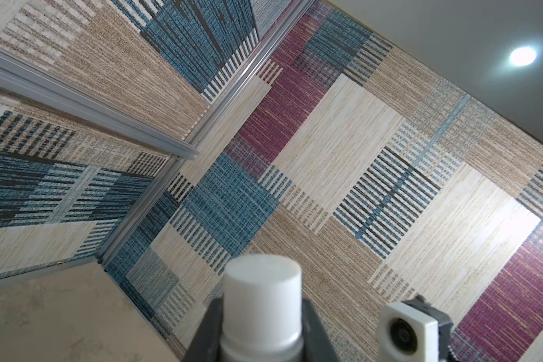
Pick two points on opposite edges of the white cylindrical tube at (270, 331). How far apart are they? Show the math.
Actual size ≈ 2.2 cm
Edges: (222, 331), (301, 331)
Size in the image = 301 − 222 = 79 px
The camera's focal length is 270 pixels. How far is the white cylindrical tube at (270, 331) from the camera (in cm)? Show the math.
Depth = focal length × actual size / size in the image = 270 × 2.2 / 79 = 7.5 cm
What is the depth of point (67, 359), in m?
0.479
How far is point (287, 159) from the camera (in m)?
0.729
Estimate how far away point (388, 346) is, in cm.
20.3
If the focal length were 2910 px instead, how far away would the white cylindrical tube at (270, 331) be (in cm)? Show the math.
Depth = focal length × actual size / size in the image = 2910 × 2.2 / 79 = 81.0 cm
